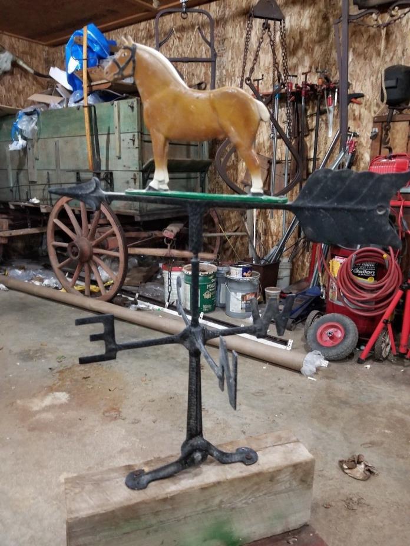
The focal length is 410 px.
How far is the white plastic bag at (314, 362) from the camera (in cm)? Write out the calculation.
Opposite edges: (300, 372), (324, 357)
Actual size: about 17.8 cm
Size in pixels = sqrt((324 - 300)^2 + (372 - 357)^2) = 28 px
Depth = focal length * actual size / size in pixels = 410 * 17.8 / 28 = 260.6 cm
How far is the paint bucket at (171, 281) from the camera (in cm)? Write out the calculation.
Opposite edges: (167, 263), (171, 304)
Actual size: about 38.1 cm
Size in pixels = sqrt((171 - 167)^2 + (304 - 263)^2) = 41 px
Depth = focal length * actual size / size in pixels = 410 * 38.1 / 41 = 381.0 cm
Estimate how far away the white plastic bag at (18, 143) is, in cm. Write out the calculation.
Opposite edges: (10, 151), (23, 138)
Actual size: about 19.1 cm
Size in pixels = sqrt((23 - 10)^2 + (151 - 138)^2) = 18 px
Depth = focal length * actual size / size in pixels = 410 * 19.1 / 18 = 435.1 cm
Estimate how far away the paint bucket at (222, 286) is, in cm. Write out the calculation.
Opposite edges: (223, 266), (218, 307)
Actual size: about 38.3 cm
Size in pixels = sqrt((223 - 218)^2 + (307 - 266)^2) = 41 px
Depth = focal length * actual size / size in pixels = 410 * 38.3 / 41 = 383.0 cm
